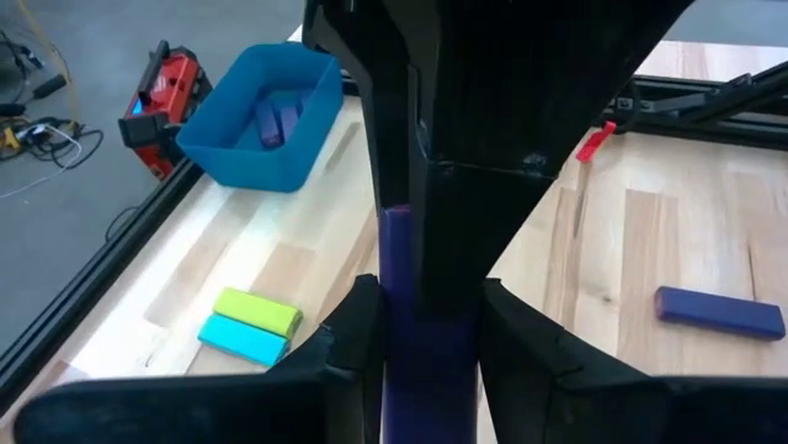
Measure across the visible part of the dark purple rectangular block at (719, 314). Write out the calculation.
Real size ≈ 2.5 cm
Edges: (717, 330), (723, 296)
Apparent size = sqrt((723 - 717)^2 + (330 - 296)^2) = 35 px
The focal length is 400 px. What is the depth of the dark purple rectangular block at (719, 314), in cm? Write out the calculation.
Depth = focal length * real size / apparent size = 400 * 2.5 / 35 = 28.6 cm
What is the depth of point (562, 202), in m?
0.38
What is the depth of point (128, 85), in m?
2.25
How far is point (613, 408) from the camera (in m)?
0.05
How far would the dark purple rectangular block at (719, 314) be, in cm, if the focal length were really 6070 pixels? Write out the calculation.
Depth = focal length * real size / apparent size = 6070 * 2.5 / 35 = 433.6 cm
